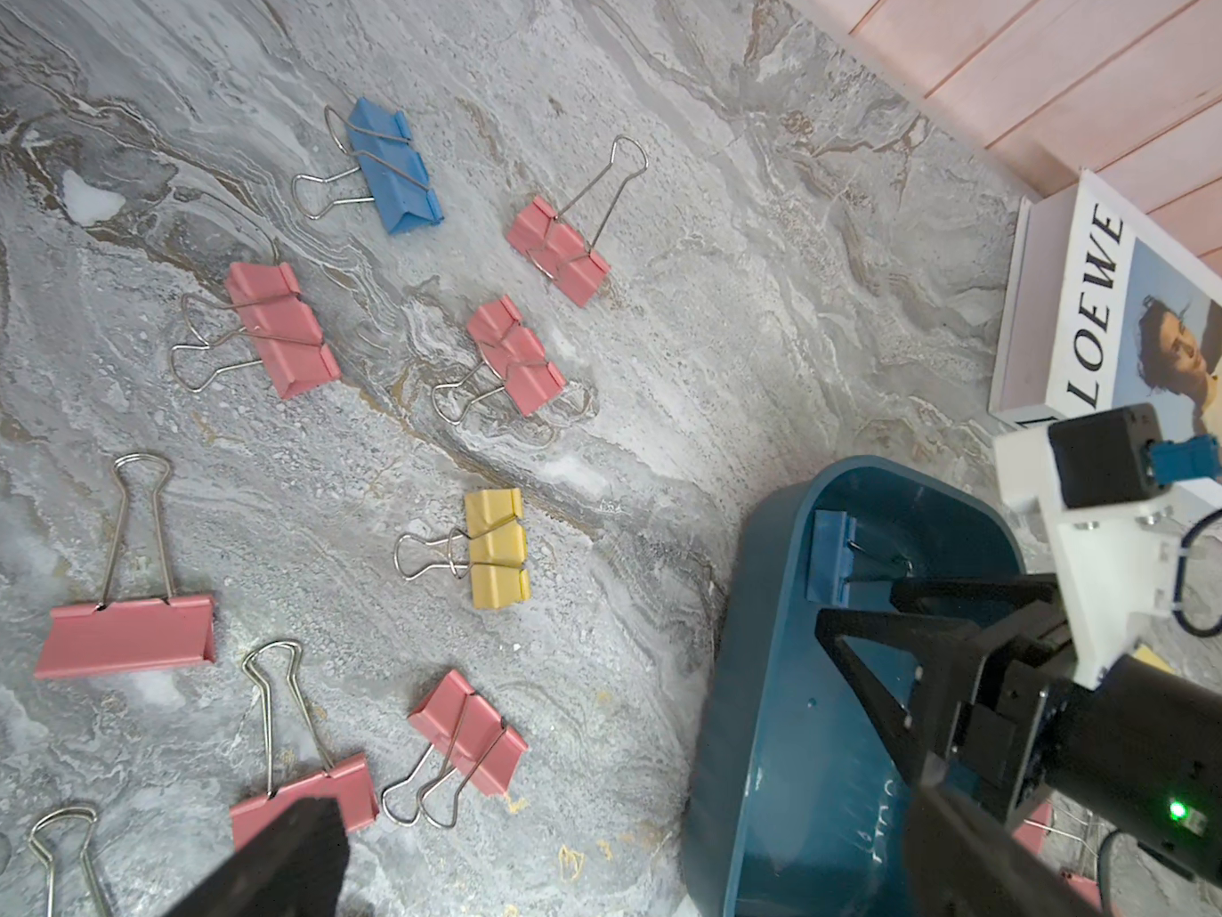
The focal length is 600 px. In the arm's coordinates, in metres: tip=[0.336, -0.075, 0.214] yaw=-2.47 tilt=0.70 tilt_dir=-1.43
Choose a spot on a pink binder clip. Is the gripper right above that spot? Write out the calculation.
Pink binder clip: pixel (138, 634)
Going straight down, the gripper lands at: (458, 641)
Gap right in the image ≈ -0.119 m
Gap up in the image ≈ 0.011 m
Image right, in the arm's axes = (cos(yaw), sin(yaw)) = (cos(-2.47), sin(-2.47)) = (-0.783, -0.622)
Image up, in the arm's axes = (-sin(yaw), cos(yaw)) = (0.622, -0.783)
Move = gap right × image right + gap up × image up = -0.119 × (-0.783, -0.622) + 0.011 × (0.622, -0.783) = (0.100, 0.065) m
New position = tip + move = (0.336, -0.075) + (0.100, 0.065) = (0.436, -0.010) m
Distance to move = √(0.100² + 0.065²) = 0.119 m
Lined up (within 0.02 m)? 0.119 ≥ 0.02, so no
